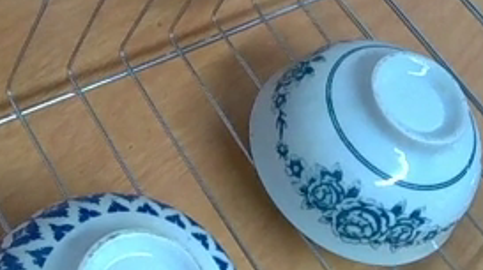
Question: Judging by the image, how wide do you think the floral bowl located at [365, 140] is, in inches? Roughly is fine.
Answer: 4 in

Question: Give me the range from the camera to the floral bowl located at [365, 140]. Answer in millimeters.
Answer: 302 mm

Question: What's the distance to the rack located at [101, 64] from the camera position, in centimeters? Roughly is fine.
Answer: 37 cm

